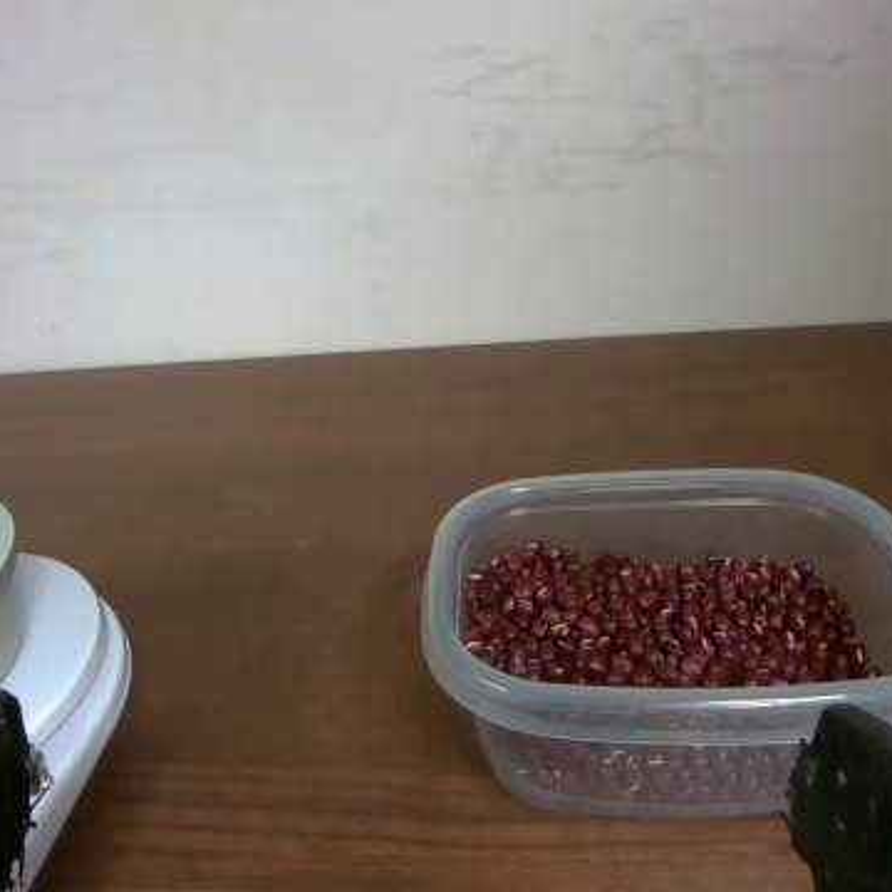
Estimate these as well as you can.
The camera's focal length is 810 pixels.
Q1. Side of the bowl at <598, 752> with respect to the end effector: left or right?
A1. right

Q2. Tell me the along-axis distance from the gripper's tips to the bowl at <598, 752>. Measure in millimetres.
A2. 109 millimetres

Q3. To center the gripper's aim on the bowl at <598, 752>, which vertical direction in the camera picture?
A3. down

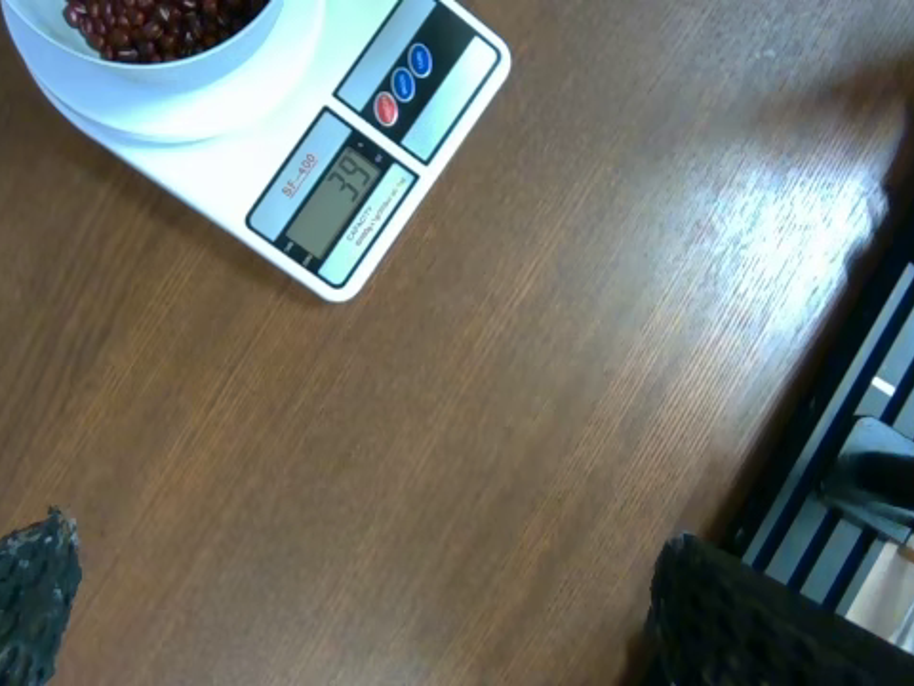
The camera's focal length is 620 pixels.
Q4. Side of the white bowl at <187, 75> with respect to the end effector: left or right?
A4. left

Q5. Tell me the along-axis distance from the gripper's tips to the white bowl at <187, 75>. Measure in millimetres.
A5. 192 millimetres

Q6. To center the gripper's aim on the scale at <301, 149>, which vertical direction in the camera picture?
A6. up

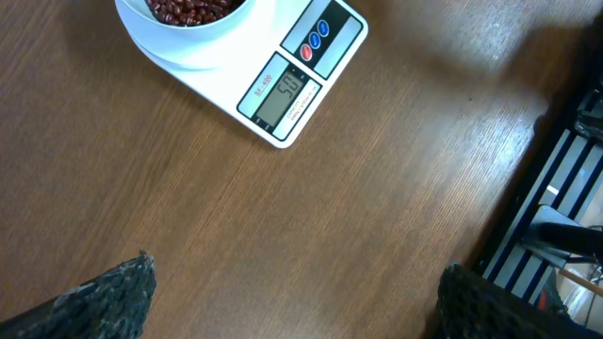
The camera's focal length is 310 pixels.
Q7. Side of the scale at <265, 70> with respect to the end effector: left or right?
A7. left

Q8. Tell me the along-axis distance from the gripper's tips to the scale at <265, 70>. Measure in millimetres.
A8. 228 millimetres

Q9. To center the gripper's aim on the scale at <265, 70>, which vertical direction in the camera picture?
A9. up

